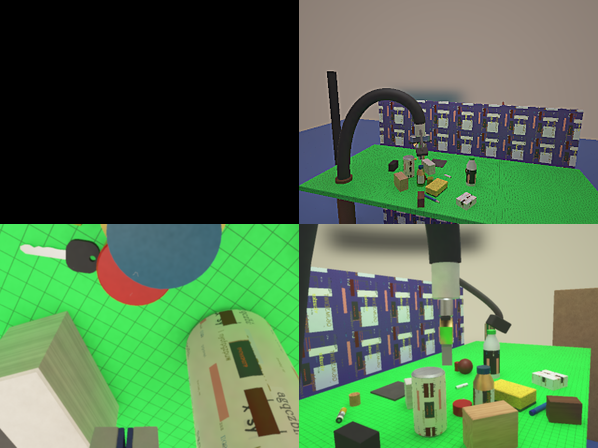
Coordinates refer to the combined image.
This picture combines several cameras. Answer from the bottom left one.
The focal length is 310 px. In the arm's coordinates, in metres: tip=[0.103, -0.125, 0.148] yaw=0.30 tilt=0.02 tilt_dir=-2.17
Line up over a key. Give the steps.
Key: at (71, 254)
Spot straight below the gripper: (142, 301)
Gap right in the picture ≈ -0.043 m
Gap up in the picture ≈ 0.035 m
Picture right, in the arm's axes = (cos(yaw), sin(yaw)) = (cos(0.30), sin(0.30)) = (0.955, 0.296)
Picture up, in the arm's axes = (-sin(yaw), cos(yaw)) = (-0.296, 0.955)
Move = gap right × picture right + gap up × picture up = -0.043 × (0.955, 0.296) + 0.035 × (-0.296, 0.955) = (-0.051, 0.021) m
Goal = tip + move = (0.103, -0.125) + (-0.051, 0.021) = (0.052, -0.104) m
Length of the move = √((-0.051)² + 0.021²) = 0.055 m
Lined up before the move (within 0.02 m)? 0.055 ≥ 0.02, so no
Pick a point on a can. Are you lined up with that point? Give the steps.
Can: at (248, 387)
Spot straight below the gripper: (142, 301)
Gap right in the picture ≈ 0.055 m
Gap up in the picture ≈ -0.004 m
Picture right, in the arm's axes = (cos(yaw), sin(yaw)) = (cos(0.30), sin(0.30)) = (0.955, 0.296)
Picture up, in the arm's axes = (-sin(yaw), cos(yaw)) = (-0.296, 0.955)
Move = gap right × picture right + gap up × picture up = 0.055 × (0.955, 0.296) + (-0.004) × (-0.296, 0.955) = (0.054, 0.012) m
Goal = tip + move = (0.103, -0.125) + (0.054, 0.012) = (0.157, -0.113) m
Length of the move = √(0.054² + 0.012²) = 0.055 m
Lined up (within 0.02 m)? 0.055 ≥ 0.02, so no
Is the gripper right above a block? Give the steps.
Block: at (44, 386)
Spot straight below the gripper: (142, 301)
Gap right in the picture ≈ -0.051 m
Gap up in the picture ≈ -0.019 m
Picture right, in the arm's axes = (cos(yaw), sin(yaw)) = (cos(0.30), sin(0.30)) = (0.955, 0.296)
Picture up, in the arm's axes = (-sin(yaw), cos(yaw)) = (-0.296, 0.955)
Move = gap right × picture right + gap up × picture up = -0.051 × (0.955, 0.296) + (-0.019) × (-0.296, 0.955) = (-0.043, -0.033) m
Goal = tip + move = (0.103, -0.125) + (-0.043, -0.033) = (0.060, -0.158) m
Length of the move = √((-0.043)² + (-0.033)²) = 0.054 m
Lined up (within 0.02 m)? 0.054 ≥ 0.02, so no
